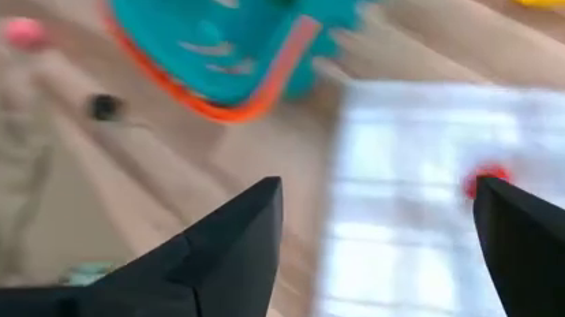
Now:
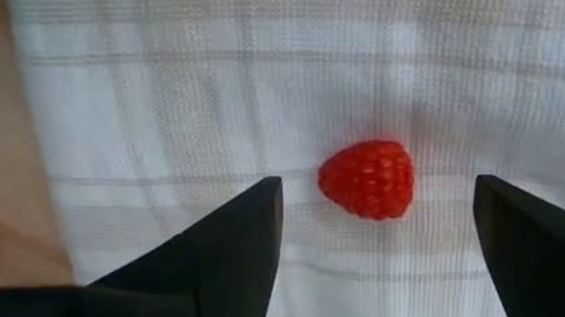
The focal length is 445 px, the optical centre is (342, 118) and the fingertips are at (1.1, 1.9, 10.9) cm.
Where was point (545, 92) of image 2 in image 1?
out of view
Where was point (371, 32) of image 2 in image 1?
[492, 117]
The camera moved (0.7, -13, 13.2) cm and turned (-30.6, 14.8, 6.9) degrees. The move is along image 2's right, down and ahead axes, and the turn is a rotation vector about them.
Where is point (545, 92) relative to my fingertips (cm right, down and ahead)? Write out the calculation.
Same point in image 1: out of view, so can't triangulate
Depth by eye ≈ 11.5 cm
Right of the camera = (x - centre x) · depth / focal length = (545 - 342) · 11.5 / 445 = 5.2 cm
Down from the camera = (y - centre y) · depth / focal length = (92 - 118) · 11.5 / 445 = -0.7 cm
Offset = (right, down, depth) - fingertips = (5.2, -0.7, 11.5) - (1.1, 1.9, 10.9) = (4.1, -2.6, 0.6) cm
Would the fingertips close on that exact spot? no
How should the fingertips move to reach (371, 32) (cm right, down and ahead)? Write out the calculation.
Same point in image 1: (492, 117)
Lens distortion: small
With the camera's turn undone = (492, 117) rotated by (30.6, -14.8, -6.9) degrees = (367, -154)
Parallax in y = -154 - 32 = -186 px
Pixels from centre = -154 - 118 = -272 px
Depth = (focal length · move down - pixels from centre · move ahead) / parallax = (445 · (-13) - (-272) · 13.2) / (-186) = (-5785 - (-3590.4)) / (-186) = -2194.6 / (-186) = 11.8 cm
Right of the camera = (x - centre x) · depth / focal length = (371 - 342) · 11.8 / 445 = 0.8 cm
Down from the camera = (y - centre y) · depth / focal length = (32 - 118) · 11.8 / 445 = -2.3 cm
Offset = (right, down, depth) - fingertips = (0.8, -2.3, 11.8) - (1.1, 1.9, 10.9) = (-0.3, -4.2, 0.9) cm
Would the fingertips close on that exact spot? no
